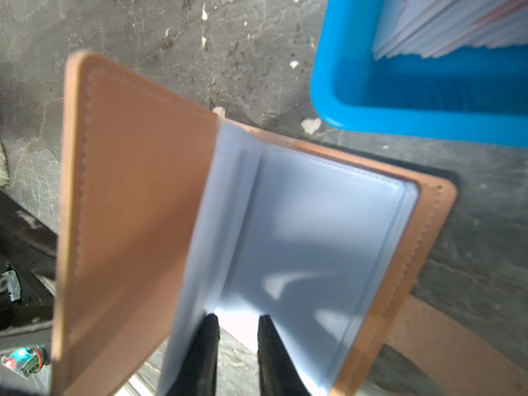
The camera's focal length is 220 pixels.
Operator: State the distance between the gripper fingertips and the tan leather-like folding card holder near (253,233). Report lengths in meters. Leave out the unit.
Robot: 0.039
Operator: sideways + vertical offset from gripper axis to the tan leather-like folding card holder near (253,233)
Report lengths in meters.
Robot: 0.005 right and 0.023 up
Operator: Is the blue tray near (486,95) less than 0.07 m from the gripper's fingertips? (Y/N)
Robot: N.
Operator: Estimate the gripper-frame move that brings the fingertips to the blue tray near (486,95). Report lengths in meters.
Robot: 0.078 right, 0.084 up and 0.015 forward
